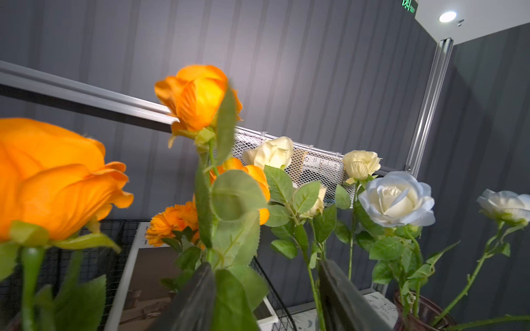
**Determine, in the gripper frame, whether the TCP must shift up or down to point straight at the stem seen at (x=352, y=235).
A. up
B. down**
B

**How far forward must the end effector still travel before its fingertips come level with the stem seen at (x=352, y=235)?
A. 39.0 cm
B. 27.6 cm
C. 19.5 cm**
C

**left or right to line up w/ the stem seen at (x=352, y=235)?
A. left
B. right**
B

